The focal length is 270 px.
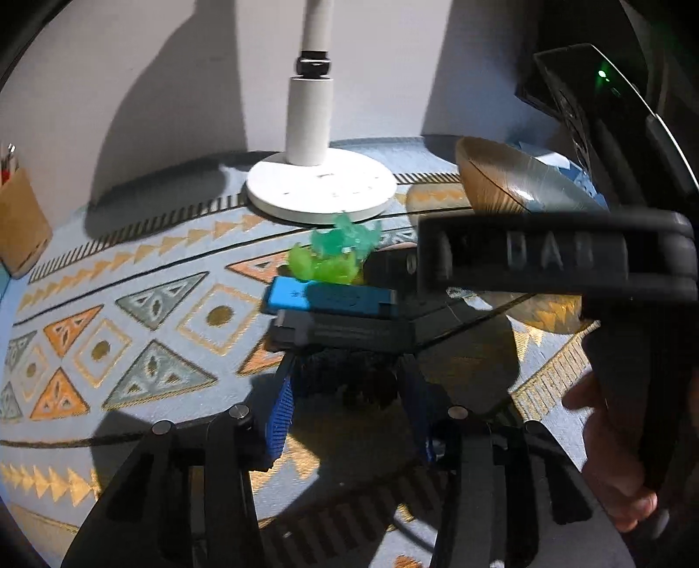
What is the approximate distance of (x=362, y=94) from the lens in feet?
0.948

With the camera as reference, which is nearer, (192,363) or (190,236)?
(192,363)

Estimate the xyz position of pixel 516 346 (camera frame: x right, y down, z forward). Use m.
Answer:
(0.123, 0.039, 0.165)

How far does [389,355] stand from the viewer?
141 mm

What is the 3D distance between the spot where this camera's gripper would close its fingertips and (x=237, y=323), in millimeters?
73

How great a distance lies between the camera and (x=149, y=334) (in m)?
0.140

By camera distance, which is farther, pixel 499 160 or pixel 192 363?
pixel 499 160

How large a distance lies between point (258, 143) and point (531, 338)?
0.362m

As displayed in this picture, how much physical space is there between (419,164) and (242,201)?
0.251 meters

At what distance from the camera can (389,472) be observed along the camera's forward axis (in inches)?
4.29

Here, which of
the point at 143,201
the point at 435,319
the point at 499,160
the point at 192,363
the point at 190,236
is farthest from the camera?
the point at 499,160

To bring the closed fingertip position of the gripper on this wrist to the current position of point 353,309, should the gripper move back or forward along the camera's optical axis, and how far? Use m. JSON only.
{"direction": "forward", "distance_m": 0.026}

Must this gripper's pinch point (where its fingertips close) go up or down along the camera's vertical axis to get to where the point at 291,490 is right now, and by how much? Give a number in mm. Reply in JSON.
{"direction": "down", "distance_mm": 58}

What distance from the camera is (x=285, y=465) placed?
0.107 meters

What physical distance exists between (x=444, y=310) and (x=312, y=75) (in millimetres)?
244

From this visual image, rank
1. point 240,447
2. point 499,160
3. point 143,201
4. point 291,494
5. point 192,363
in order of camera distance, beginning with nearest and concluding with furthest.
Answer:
point 240,447, point 291,494, point 192,363, point 143,201, point 499,160

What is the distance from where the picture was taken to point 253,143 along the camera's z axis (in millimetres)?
290

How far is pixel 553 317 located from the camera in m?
0.187

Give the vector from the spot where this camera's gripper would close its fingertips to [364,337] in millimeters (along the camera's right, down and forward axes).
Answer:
(10, -10, 15)

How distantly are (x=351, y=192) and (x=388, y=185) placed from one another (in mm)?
45

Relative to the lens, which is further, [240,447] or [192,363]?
[192,363]

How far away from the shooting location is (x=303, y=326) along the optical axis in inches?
5.75

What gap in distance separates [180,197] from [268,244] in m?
0.141

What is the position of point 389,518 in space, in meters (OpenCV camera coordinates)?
(0.020, 0.108, 0.093)

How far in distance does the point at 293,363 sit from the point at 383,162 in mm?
312

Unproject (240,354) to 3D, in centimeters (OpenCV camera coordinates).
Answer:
(-6.1, 3.6, 14.3)

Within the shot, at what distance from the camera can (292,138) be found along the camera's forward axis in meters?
0.245
